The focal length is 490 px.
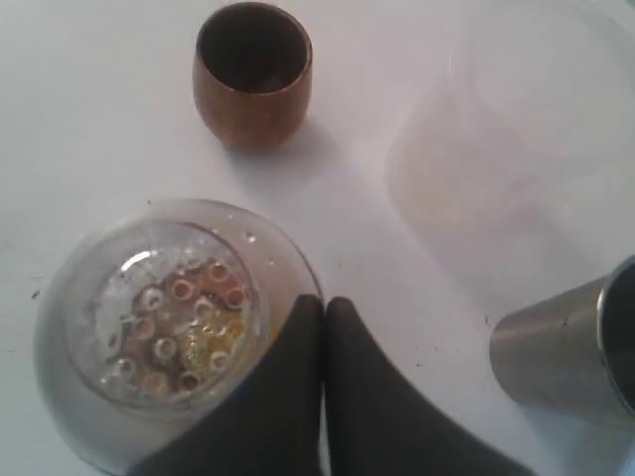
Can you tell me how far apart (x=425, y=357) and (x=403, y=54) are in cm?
23.0

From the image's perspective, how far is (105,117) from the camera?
0.332 m

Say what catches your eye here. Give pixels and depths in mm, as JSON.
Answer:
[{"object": "steel tumbler", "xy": [571, 347], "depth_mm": 236}]

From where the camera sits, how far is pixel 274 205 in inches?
12.91

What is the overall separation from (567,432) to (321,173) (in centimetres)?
22.6

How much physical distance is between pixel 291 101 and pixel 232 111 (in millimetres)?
34

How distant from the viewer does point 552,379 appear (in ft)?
0.835

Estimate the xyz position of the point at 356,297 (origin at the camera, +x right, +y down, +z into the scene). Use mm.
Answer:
(26, 52, 315)

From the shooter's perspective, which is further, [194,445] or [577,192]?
[577,192]

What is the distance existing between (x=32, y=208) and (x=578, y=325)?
0.312 meters

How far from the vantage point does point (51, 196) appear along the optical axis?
0.309 metres

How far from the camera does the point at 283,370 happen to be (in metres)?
0.083

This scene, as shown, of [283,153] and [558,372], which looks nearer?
[558,372]

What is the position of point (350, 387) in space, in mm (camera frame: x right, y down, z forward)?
(5, 27, 79)

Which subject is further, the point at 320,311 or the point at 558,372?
the point at 558,372

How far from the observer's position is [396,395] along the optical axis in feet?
0.251

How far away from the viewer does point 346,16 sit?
1.282 feet

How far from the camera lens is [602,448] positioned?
30.4 cm
